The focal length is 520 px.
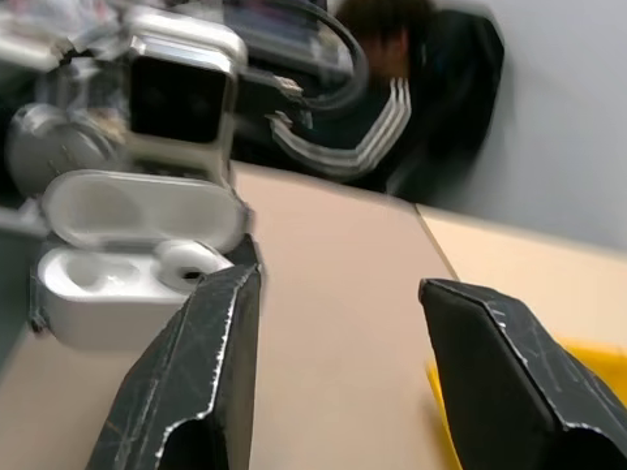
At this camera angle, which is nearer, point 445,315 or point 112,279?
point 445,315

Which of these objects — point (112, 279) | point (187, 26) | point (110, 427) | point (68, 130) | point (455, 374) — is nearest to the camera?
point (110, 427)

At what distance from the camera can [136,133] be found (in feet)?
0.689

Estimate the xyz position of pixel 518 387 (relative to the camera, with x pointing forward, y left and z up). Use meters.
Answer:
(0.064, -0.026, -0.019)

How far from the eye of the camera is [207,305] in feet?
0.243

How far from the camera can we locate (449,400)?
8.7cm

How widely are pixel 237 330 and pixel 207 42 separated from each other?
160 mm

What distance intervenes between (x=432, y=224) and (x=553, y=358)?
2.091 ft

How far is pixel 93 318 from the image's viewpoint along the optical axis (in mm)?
139

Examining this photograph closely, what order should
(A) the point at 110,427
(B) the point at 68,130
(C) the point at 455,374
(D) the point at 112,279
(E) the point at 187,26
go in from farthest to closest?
(B) the point at 68,130 → (E) the point at 187,26 → (D) the point at 112,279 → (C) the point at 455,374 → (A) the point at 110,427

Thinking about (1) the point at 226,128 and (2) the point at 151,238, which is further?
(1) the point at 226,128

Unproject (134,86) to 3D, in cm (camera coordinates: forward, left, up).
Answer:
(19.6, 6.8, 5.6)

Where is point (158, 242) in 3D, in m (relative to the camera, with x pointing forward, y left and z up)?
(0.153, 0.046, -0.002)

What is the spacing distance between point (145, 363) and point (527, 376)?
4.8 centimetres

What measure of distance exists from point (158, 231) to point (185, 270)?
0.60 inches

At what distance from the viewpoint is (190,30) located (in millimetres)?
198

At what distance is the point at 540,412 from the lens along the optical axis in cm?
6.0

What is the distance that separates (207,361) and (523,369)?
0.040 meters

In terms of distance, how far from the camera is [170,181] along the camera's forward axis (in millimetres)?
151

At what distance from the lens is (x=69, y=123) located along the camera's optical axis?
0.283 metres

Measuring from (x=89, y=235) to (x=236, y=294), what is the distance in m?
0.088

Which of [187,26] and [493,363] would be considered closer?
[493,363]

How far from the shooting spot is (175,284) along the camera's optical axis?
147 millimetres
